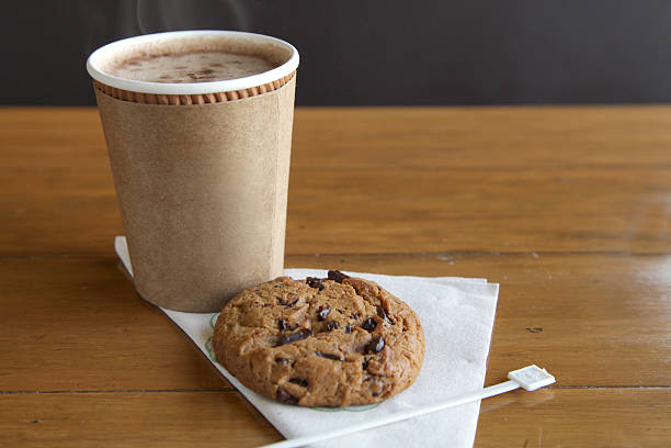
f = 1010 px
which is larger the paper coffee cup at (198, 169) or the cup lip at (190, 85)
The paper coffee cup, in real size.
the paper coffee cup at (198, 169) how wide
Something like 7.6 centimetres.
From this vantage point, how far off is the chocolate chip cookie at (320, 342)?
It's 40.1 centimetres away.
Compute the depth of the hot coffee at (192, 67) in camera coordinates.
That's 45.6 centimetres.
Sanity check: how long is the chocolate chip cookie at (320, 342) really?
I'd guess 8.4 centimetres.
